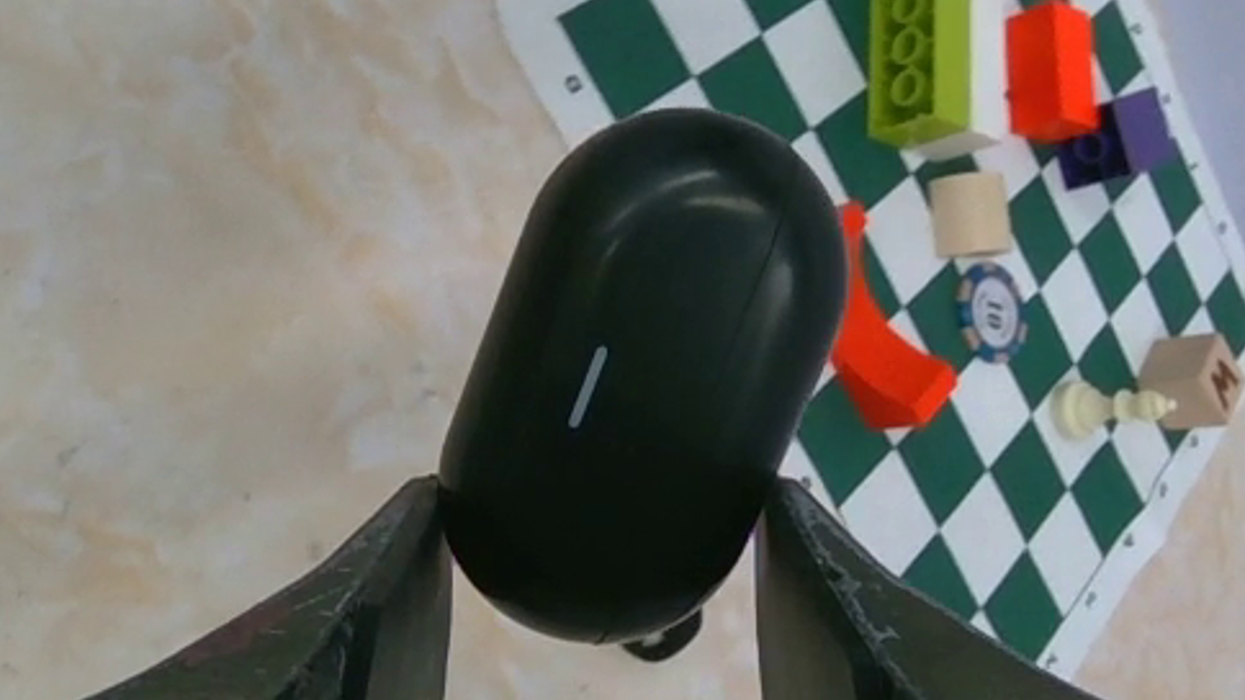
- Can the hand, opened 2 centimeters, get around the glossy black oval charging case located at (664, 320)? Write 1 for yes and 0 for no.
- 0
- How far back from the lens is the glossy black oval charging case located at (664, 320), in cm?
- Around 12.5 centimeters
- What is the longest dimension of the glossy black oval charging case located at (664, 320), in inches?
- Around 2.6 inches
